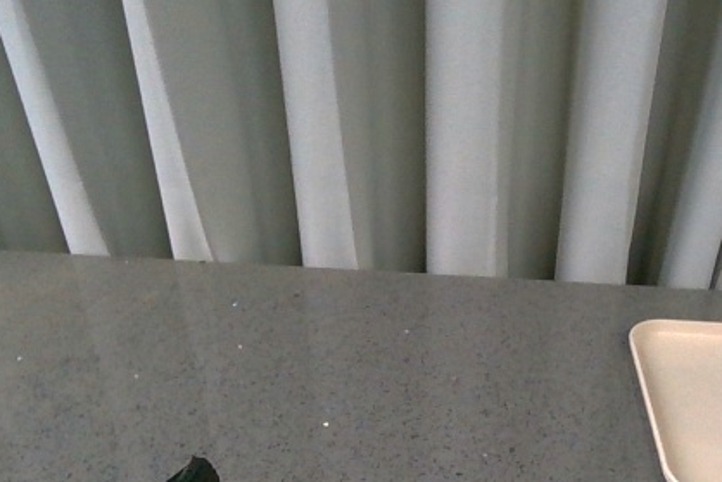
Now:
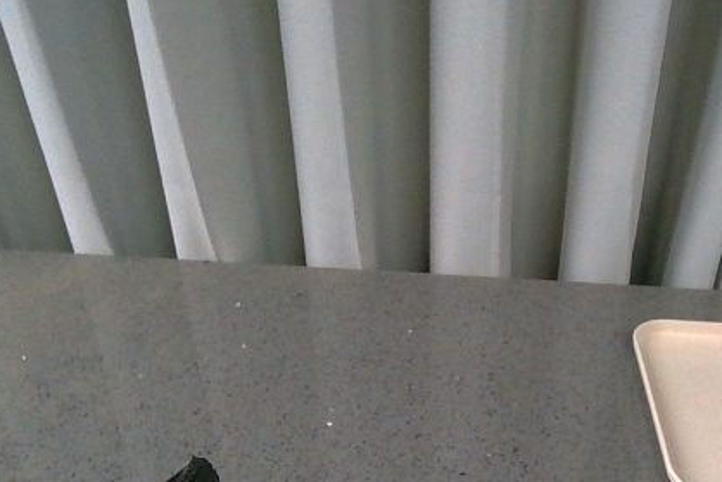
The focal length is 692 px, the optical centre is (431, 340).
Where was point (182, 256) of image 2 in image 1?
[178, 257]
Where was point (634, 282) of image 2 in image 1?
[631, 282]
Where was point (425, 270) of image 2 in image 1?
[422, 270]
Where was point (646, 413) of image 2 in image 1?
[643, 413]
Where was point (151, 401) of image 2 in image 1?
[147, 402]
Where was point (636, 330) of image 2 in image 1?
[632, 330]
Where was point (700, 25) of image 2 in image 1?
[696, 24]
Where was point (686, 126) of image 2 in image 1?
[682, 126]
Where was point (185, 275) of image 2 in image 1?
[182, 276]
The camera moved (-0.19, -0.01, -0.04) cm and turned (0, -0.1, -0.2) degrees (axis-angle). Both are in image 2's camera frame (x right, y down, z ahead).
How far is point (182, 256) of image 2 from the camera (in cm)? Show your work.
Match in image 1: (178, 257)
Lens distortion: small
With the camera's turn undone = (178, 257) rotated by (0, 0.1, 0.2) degrees = (180, 256)
Shift in x = 180 − 182 = -2 px, too small to triangulate
Estimated depth ≈ 73.2 cm
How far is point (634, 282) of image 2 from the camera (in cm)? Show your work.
Match in image 1: (631, 282)
Lens distortion: small
With the camera's turn undone = (631, 282) rotated by (0, 0.1, 0.2) degrees = (633, 283)
Shift in x = 633 − 634 = -1 px, too small to triangulate
Estimated depth ≈ 72.6 cm
